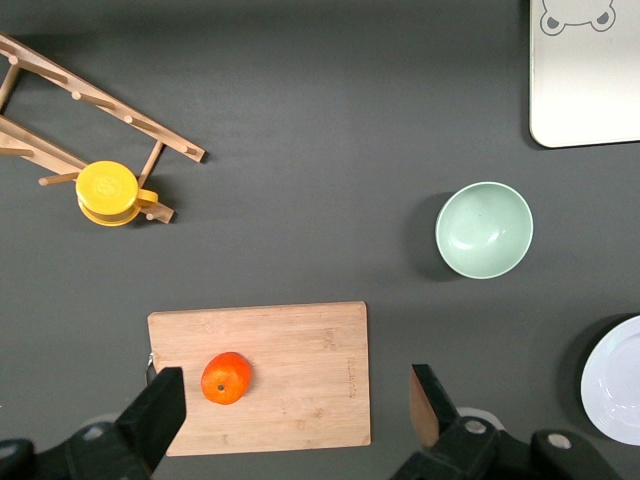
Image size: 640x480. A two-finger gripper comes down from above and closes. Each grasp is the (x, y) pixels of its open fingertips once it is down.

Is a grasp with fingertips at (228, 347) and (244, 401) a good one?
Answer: Yes

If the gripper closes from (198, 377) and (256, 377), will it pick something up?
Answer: Yes

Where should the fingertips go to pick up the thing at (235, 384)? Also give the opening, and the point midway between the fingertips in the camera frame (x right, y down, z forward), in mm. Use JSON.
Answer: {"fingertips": [[199, 364], [254, 388]], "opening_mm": 88, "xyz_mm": [-142, 197, 573]}

